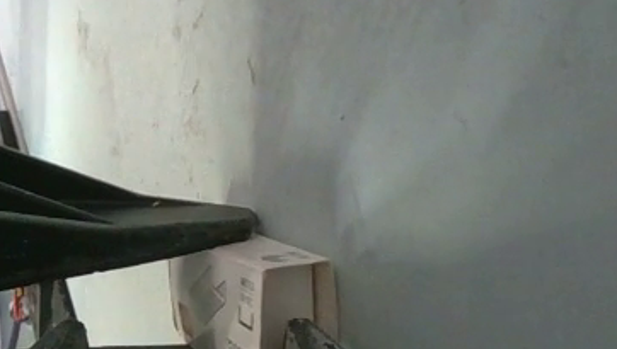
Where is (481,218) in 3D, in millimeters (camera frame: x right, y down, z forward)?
(24, 7, 112)

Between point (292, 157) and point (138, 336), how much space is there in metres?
0.157

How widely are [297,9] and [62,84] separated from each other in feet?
0.844

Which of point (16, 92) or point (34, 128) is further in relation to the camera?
point (16, 92)

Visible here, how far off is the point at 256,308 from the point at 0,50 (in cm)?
51.8

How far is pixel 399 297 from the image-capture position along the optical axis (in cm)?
13.1

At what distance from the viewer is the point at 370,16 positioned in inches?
5.21

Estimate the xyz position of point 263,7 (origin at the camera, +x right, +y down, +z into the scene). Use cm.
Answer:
(-1.1, -3.7, 16.7)

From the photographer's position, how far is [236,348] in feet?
0.509

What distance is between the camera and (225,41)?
188 mm

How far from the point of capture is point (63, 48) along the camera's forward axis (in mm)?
362

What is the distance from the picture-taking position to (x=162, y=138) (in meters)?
0.239

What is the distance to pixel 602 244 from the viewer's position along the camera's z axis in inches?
3.71

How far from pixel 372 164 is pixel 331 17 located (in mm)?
29

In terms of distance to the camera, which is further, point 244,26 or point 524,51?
point 244,26

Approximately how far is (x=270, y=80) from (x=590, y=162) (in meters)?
0.086

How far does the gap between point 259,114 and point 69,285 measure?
0.932 feet

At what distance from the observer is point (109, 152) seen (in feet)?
0.991

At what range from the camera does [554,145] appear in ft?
0.328

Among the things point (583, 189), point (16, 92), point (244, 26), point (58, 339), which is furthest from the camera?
point (16, 92)

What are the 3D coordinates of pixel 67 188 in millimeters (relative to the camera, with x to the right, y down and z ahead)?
(-60, 3, 176)

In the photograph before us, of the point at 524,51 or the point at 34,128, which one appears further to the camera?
the point at 34,128

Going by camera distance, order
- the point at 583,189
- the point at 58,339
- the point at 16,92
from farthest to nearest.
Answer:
the point at 16,92
the point at 58,339
the point at 583,189
